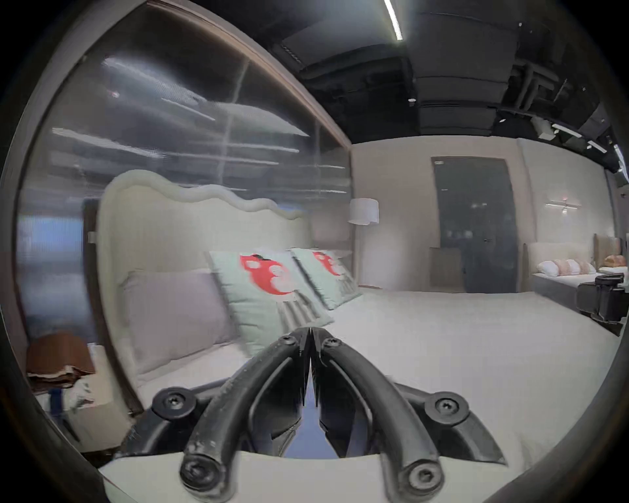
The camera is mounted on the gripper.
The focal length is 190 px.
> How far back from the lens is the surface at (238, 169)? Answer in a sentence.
The surface at (238, 169) has a depth from the camera of 1.061 metres.
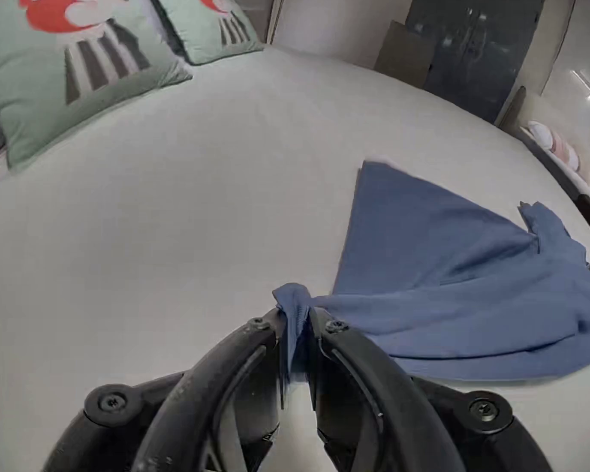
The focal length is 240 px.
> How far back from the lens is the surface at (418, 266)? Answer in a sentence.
The surface at (418, 266) has a depth from the camera of 0.202 metres.
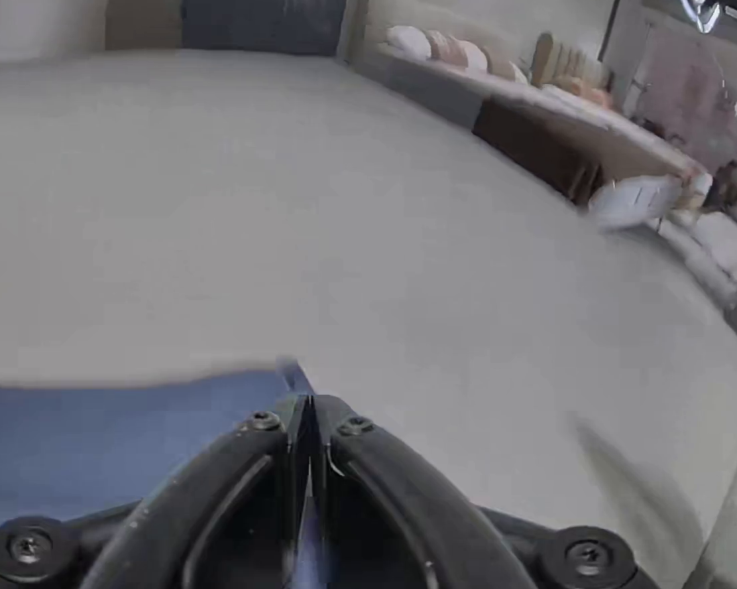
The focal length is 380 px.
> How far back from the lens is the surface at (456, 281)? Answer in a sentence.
The surface at (456, 281) has a depth from the camera of 0.356 metres.
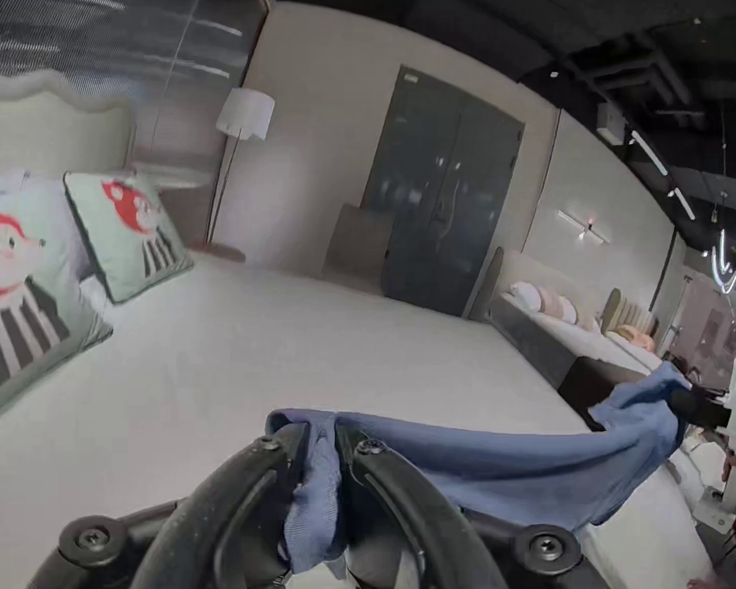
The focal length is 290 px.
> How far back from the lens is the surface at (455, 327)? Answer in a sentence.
The surface at (455, 327) has a depth from the camera of 1.278 metres.
